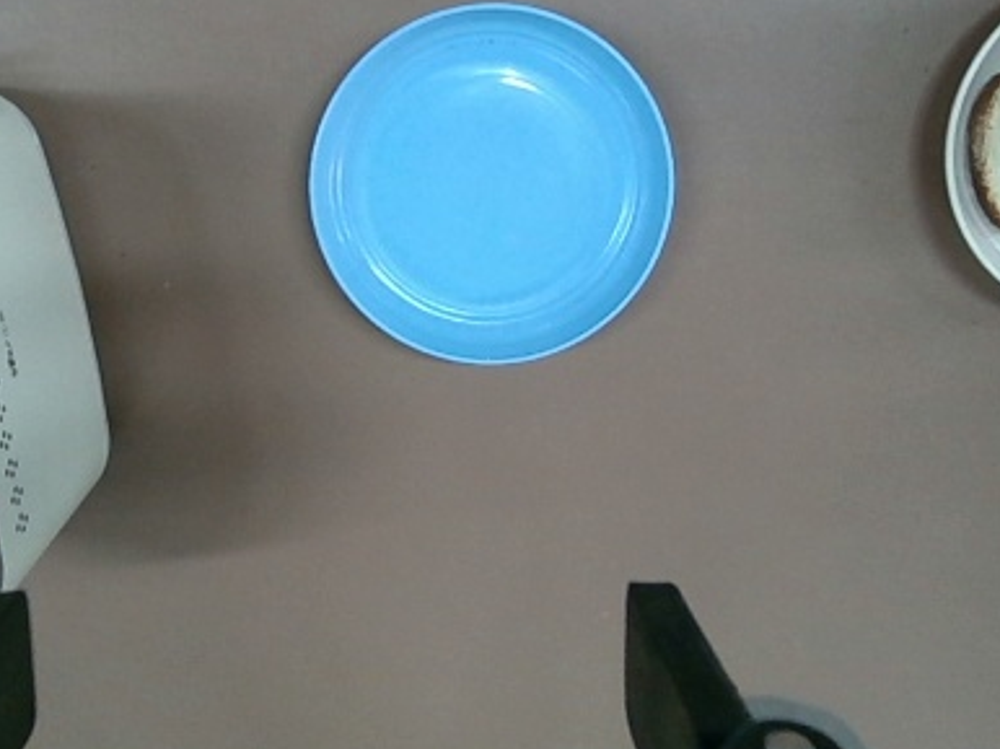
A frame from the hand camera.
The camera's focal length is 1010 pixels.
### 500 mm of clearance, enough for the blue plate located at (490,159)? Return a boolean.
True

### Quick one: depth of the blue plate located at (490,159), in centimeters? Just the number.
56.4

